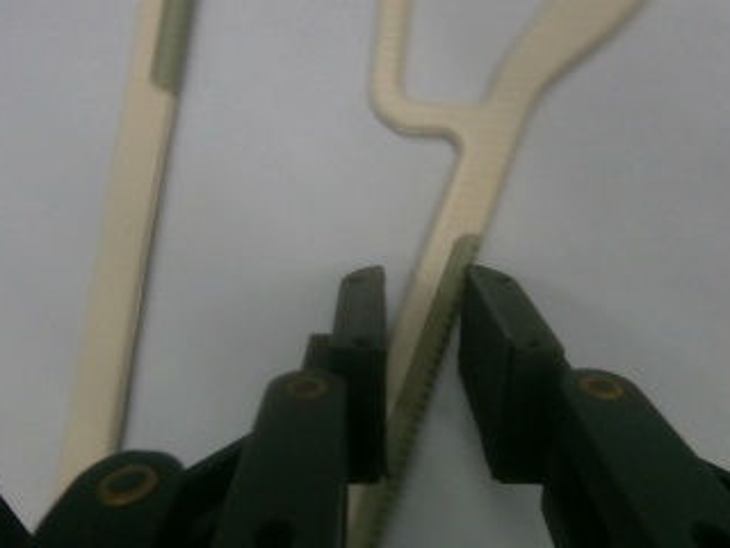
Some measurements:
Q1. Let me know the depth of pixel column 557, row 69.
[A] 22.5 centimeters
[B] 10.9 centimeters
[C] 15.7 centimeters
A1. [B] 10.9 centimeters

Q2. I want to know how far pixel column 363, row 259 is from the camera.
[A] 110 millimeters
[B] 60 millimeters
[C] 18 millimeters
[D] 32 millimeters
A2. [A] 110 millimeters

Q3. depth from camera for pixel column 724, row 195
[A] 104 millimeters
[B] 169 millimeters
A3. [A] 104 millimeters

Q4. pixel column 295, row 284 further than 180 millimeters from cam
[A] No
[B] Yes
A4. [A] No

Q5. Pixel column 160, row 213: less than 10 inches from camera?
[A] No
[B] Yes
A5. [B] Yes

